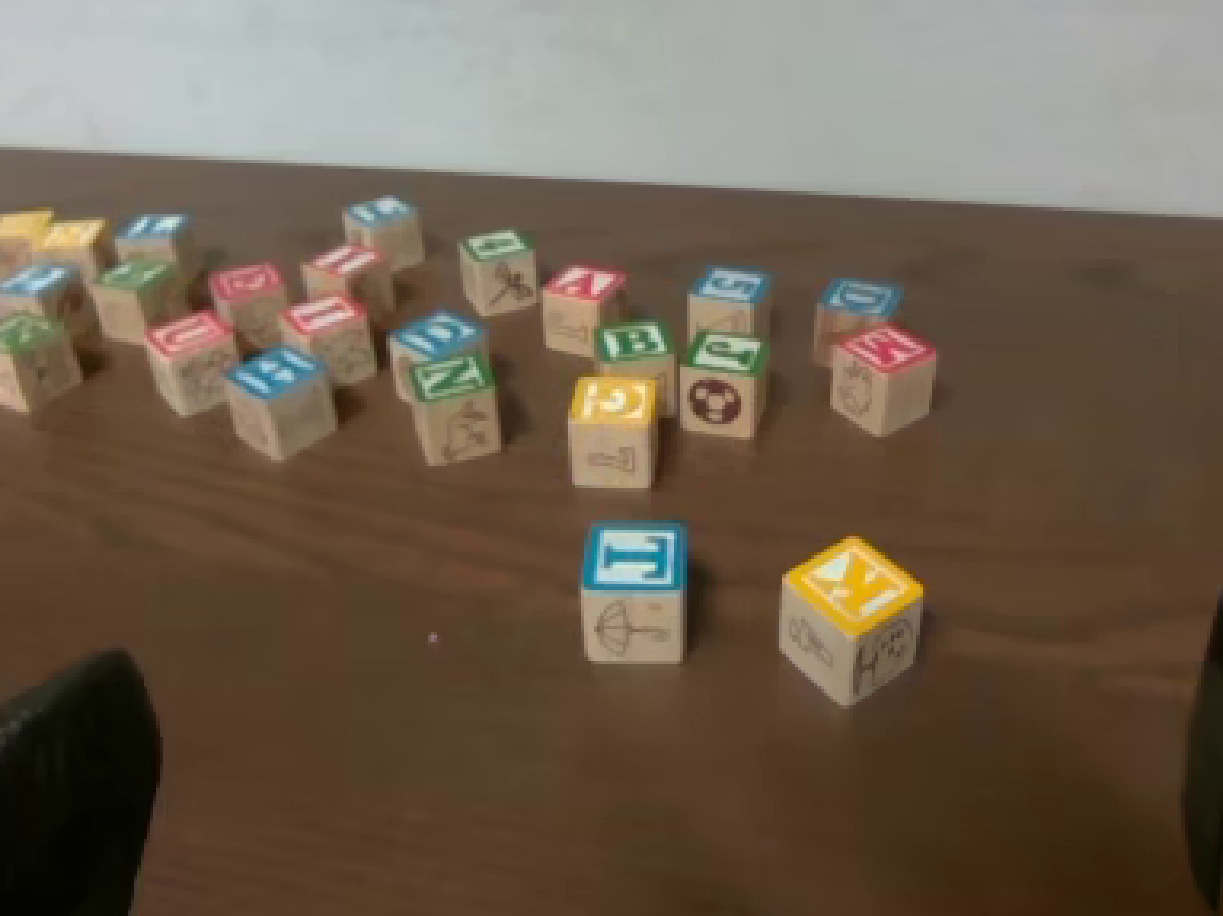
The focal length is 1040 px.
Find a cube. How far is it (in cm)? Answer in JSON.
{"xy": [850, 617], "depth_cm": 29.0}
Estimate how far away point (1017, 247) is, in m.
0.554
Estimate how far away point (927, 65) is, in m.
0.571
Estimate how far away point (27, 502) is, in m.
0.389
